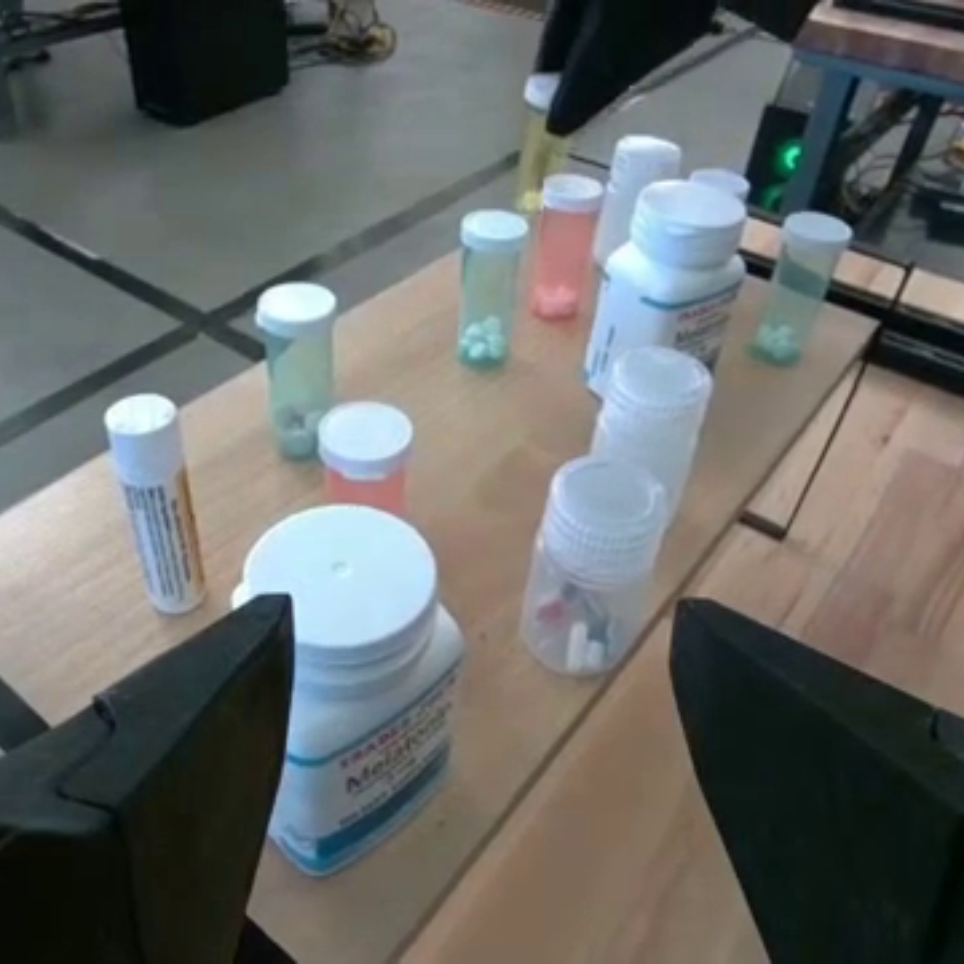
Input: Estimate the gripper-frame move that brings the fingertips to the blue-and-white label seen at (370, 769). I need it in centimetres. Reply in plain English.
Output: Your fingertips get to the blue-and-white label seen at (370, 769) if you move the hand 2.1 centimeters to the left, 6.6 centimeters down and 6.0 centimeters forward.
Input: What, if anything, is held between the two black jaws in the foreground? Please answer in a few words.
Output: Nothing; the jaws are open.
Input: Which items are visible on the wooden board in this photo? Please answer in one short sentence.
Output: The board holds white bottles, green and red translucent vials with white caps, clear containers with ridged lids, and a slim white tube.
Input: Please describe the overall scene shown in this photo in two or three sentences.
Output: A wooden surface holds an assortment of pill bottles, tinted vials and clear containers, several of which have pills visible inside. Two dark gripper jaws extend into the foreground, and another dark gripper-like object appears near a yellow vial at the far end. The background shows a grey floor with dark lines, some cables and other equipment.
